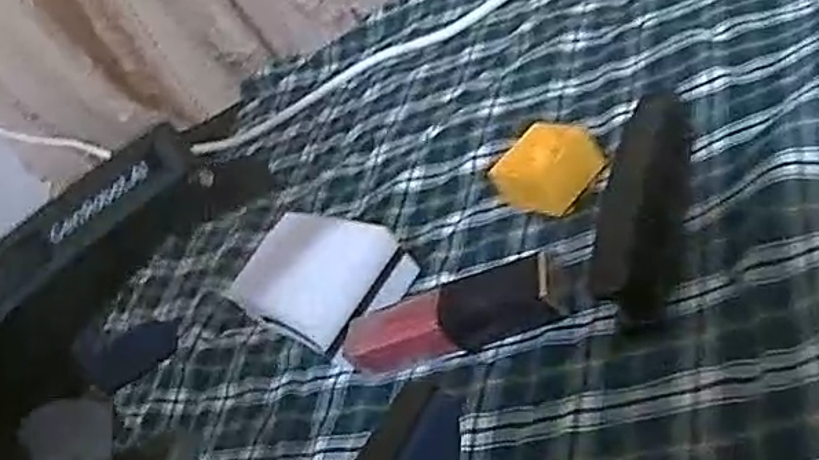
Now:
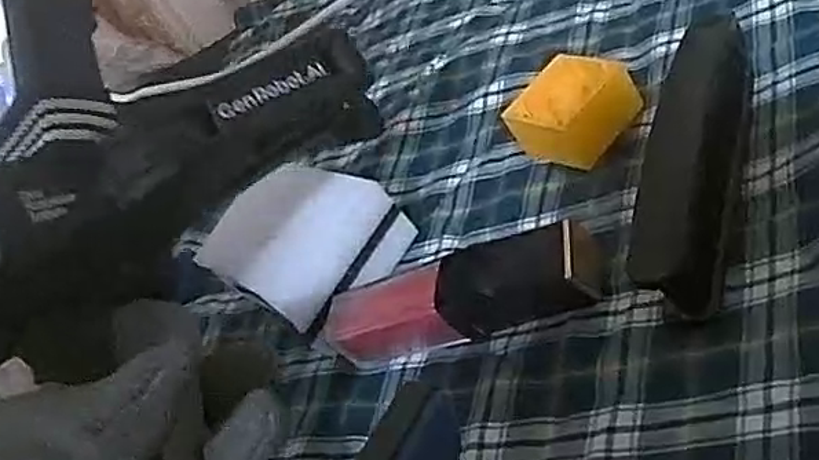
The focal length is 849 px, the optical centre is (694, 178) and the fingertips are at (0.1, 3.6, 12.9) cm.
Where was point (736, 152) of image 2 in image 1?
[677, 199]
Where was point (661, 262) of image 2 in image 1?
[613, 281]
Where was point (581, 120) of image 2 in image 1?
[553, 177]
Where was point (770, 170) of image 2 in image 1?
[703, 211]
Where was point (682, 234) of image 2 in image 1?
[629, 261]
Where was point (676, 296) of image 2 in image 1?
[628, 309]
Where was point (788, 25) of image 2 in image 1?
[723, 95]
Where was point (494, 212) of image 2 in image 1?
[483, 253]
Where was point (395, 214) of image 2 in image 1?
[401, 255]
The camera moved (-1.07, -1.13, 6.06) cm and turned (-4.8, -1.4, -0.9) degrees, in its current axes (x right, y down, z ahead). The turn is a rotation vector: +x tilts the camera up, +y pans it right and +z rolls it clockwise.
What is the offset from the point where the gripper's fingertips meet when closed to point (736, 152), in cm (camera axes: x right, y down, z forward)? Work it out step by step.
Same point in image 1: (677, 199)
Lens distortion: small
Without the rotation = (677, 199) rotated by (4.8, 1.4, 0.9) degrees = (698, 128)
Disparity in x = 698 - 736 = -38 px
Pixels from centre = 698 - 694 = 4 px
Depth = (focal length · move right - pixels from centre · move ahead) / disparity = (849 · (-1.07) - 4 · 6.06) / (-38) = (-908.43 - 24.24) / (-38) = -932.67 / (-38) = 24.5 cm
Right of the camera = (x - centre x) · depth / focal length = (736 - 694) · 24.5 / 849 = 1.2 cm
Down from the camera = (y - centre y) · depth / focal length = (152 - 178) · 24.5 / 849 = -0.8 cm
Offset = (right, down, depth) - fingertips = (1.2, -0.8, 24.5) - (0.1, 3.6, 12.9) = (1.1, -4.4, 11.6) cm
Between the fingers? no
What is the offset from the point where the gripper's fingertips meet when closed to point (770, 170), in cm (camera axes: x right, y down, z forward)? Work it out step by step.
Same point in image 1: (703, 211)
Lens distortion: small
Without the rotation = (703, 211) rotated by (4.8, 1.4, 0.9) degrees = (724, 140)
Disparity in x = 724 - 770 = -46 px
Pixels from centre = 724 - 694 = 30 px
Depth = (focal length · move right - pixels from centre · move ahead) / disparity = (849 · (-1.07) - 30 · 6.06) / (-46) = (-908.43 - 181.8) / (-46) = -1090.23 / (-46) = 23.7 cm
Right of the camera = (x - centre x) · depth / focal length = (770 - 694) · 23.7 / 849 = 2.1 cm
Down from the camera = (y - centre y) · depth / focal length = (170 - 178) · 23.7 / 849 = -0.2 cm
Offset = (right, down, depth) - fingertips = (2.1, -0.2, 23.7) - (0.1, 3.6, 12.9) = (2.0, -3.8, 10.8) cm
Between the fingers? no
